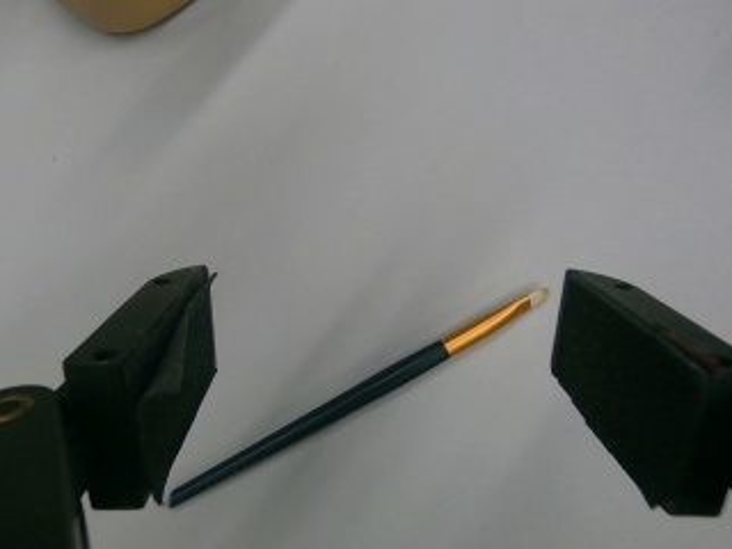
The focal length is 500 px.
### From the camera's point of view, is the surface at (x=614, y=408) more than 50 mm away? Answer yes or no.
yes

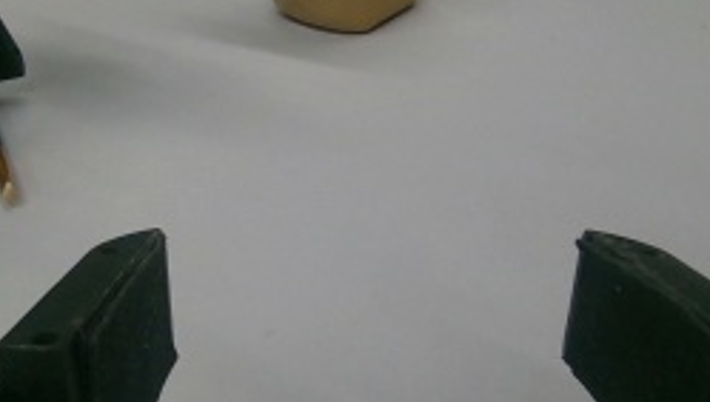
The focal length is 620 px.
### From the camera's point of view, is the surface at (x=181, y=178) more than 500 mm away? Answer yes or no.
no

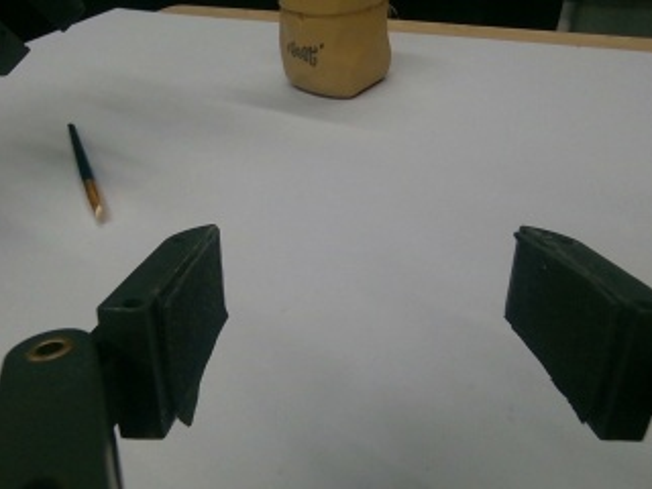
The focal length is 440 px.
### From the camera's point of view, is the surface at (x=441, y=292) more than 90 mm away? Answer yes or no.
yes

